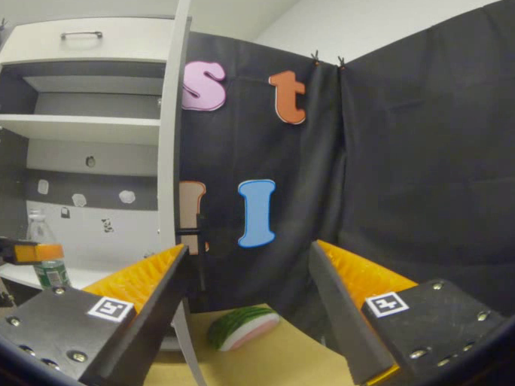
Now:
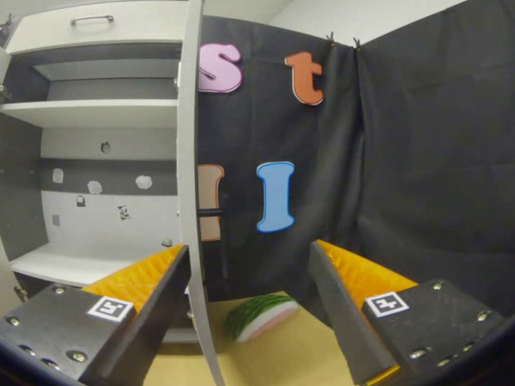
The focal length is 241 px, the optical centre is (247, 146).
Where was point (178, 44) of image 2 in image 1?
[161, 64]
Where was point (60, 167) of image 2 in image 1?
[46, 178]
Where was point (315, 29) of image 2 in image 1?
[300, 48]
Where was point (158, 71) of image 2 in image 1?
[143, 89]
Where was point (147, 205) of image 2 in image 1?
[130, 218]
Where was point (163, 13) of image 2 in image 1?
[150, 32]
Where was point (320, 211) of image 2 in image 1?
[301, 227]
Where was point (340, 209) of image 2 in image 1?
[321, 225]
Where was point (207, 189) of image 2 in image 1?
[189, 206]
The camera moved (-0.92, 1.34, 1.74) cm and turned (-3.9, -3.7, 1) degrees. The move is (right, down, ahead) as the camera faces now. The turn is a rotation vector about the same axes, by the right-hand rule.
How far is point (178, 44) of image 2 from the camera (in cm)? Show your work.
In image 1: (161, 64)
Lens distortion: too large to triangulate
Depth ≈ 48.5 cm
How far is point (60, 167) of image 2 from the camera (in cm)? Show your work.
In image 1: (46, 178)
Lens distortion: too large to triangulate
Depth ≈ 57.6 cm
